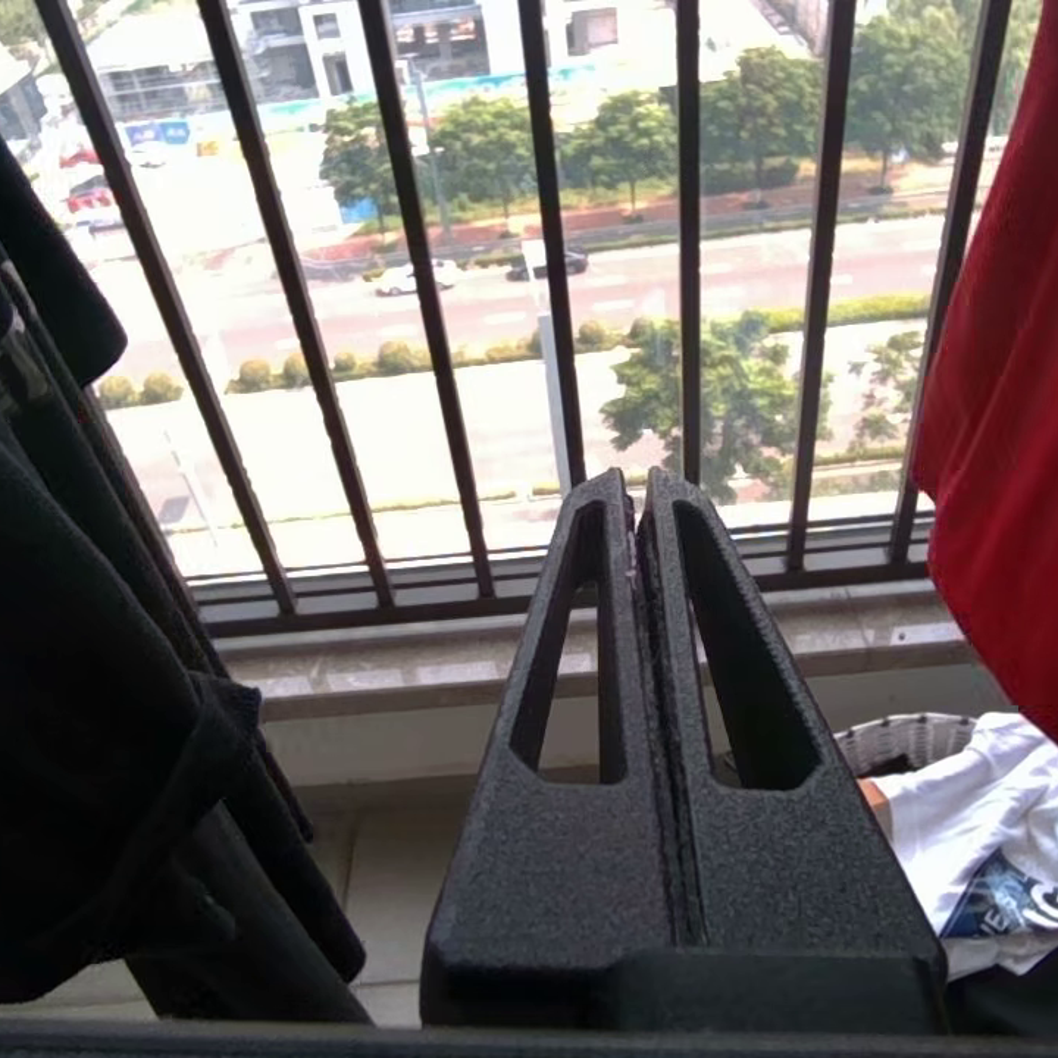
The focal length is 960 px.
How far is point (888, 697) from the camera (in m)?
1.220
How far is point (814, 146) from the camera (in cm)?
89.8
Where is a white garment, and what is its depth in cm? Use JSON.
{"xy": [1008, 835], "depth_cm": 90.4}
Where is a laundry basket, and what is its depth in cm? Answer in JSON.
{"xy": [923, 736], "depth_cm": 102.3}
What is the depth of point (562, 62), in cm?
85.3
